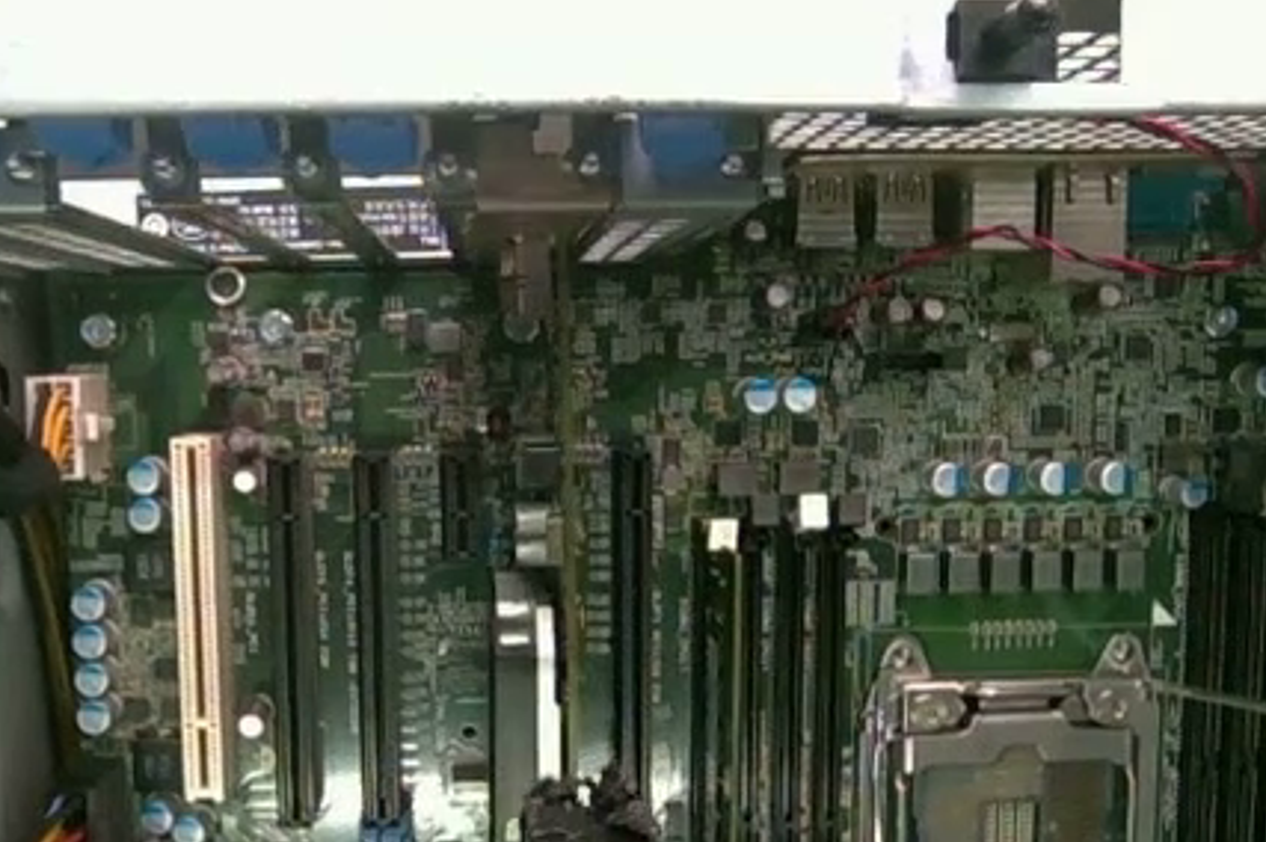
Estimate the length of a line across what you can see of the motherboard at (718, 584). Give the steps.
Real size: about 28.7 cm
Edge pixels: (73, 578), (1247, 589)
Size in the image = sqrt((1247 - 73)^2 + (589 - 578)^2) = 1174 px
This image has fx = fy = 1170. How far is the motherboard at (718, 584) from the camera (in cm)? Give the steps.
Depth = focal length * real size / size in the image = 1170 * 28.7 / 1174 = 28.6 cm
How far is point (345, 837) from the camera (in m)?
0.287
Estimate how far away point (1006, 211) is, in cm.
25.1
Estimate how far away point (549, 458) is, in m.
0.217
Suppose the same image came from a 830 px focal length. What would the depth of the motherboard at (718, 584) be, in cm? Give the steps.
Depth = focal length * real size / size in the image = 830 * 28.7 / 1174 = 20.3 cm
